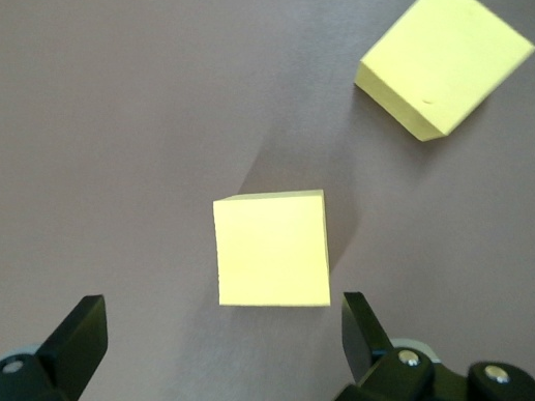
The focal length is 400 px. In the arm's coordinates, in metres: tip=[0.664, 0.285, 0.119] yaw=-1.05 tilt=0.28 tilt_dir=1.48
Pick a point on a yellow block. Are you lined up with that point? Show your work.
Yellow block: pixel (449, 51)
Going straight down, the gripper lands at: (251, 269)
Offset right in the picture ≈ 0.105 m
Offset up in the picture ≈ 0.114 m
Picture right, in the arm's axes = (cos(yaw), sin(yaw)) = (cos(-1.05), sin(-1.05)) = (0.498, -0.867)
Picture up, in the arm's axes = (-sin(yaw), cos(yaw)) = (0.867, 0.498)
Move = offset right × picture right + offset up × picture up = 0.105 × (0.498, -0.867) + 0.114 × (0.867, 0.498) = (0.151, -0.034) m
Goal = tip + move = (0.664, 0.285) + (0.151, -0.034) = (0.815, 0.251) m
Length of the move = √(0.151² + (-0.034)²) = 0.155 m
Lined up (within 0.02 m)? 0.155 ≥ 0.02, so no
